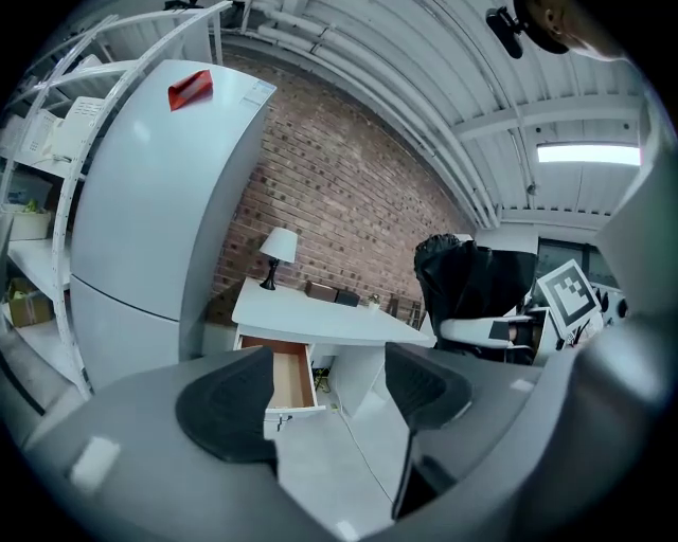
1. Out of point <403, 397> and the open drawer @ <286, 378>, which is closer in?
point <403, 397>
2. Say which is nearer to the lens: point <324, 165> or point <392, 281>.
point <324, 165>
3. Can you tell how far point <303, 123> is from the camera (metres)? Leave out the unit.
0.934
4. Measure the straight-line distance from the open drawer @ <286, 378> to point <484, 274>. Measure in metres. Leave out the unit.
0.752
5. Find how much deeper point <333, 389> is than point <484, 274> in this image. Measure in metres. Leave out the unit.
1.055
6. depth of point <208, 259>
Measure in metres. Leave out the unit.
0.580
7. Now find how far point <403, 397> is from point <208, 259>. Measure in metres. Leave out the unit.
0.791
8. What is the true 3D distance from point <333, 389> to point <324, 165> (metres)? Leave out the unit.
1.806
